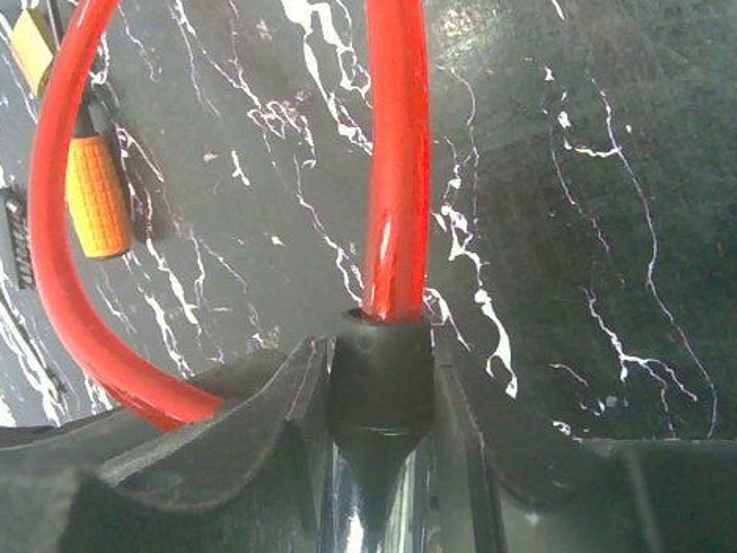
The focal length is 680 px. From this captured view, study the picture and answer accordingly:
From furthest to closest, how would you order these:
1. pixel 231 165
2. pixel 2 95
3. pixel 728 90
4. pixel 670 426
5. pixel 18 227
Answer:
pixel 18 227, pixel 2 95, pixel 231 165, pixel 670 426, pixel 728 90

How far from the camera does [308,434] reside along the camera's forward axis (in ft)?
0.339

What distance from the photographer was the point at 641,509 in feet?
0.127

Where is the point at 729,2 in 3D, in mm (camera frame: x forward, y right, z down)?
(153, 84, -64)

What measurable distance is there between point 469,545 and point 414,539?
6.8cm

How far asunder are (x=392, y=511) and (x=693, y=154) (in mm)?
116

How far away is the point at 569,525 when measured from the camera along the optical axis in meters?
0.046

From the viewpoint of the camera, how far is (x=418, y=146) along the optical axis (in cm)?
12.9

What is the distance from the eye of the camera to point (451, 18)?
20.2 centimetres

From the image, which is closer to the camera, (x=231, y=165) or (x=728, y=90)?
(x=728, y=90)

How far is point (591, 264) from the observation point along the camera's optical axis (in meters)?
0.202

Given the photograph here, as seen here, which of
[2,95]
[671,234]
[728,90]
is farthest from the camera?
[2,95]

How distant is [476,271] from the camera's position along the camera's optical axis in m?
0.231

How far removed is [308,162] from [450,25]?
0.279 ft

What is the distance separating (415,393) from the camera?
0.134 metres

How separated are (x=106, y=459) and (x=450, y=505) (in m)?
0.102

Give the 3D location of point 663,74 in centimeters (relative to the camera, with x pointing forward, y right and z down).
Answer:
(16.8, 7.5, -5.1)

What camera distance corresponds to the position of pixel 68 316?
0.177 m

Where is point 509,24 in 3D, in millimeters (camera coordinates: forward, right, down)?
(190, 40, -72)

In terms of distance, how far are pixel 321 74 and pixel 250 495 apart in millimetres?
202

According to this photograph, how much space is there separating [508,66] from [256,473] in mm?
155

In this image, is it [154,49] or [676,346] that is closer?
[676,346]

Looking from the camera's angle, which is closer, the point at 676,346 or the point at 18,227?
the point at 676,346
